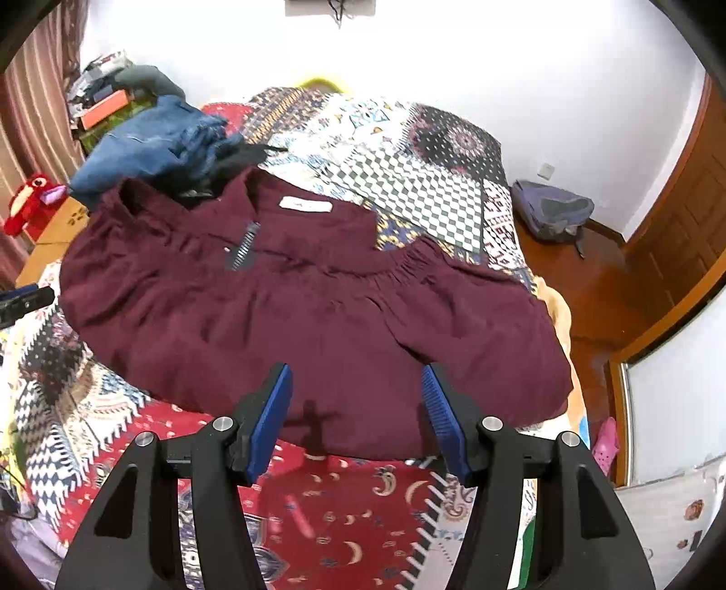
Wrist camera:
From this vantage point, how far off is point [373, 144]? No need to be exact. Tell me briefly. Answer: About 0.49 m from the camera.
distance from the white label near [305, 205] to the large maroon garment near [295, 313]? No need to be exact. Answer in a sentence. Answer: That's roughly 0.17 m.
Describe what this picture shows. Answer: A gripper with blue-padded fingers reaches over a maroon garment spread on a patchwork-covered bed, with other clothes piled behind it and a grey bag on the floor.
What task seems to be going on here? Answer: The robot seems to be folding or straightening a garment.
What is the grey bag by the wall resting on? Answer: Floor
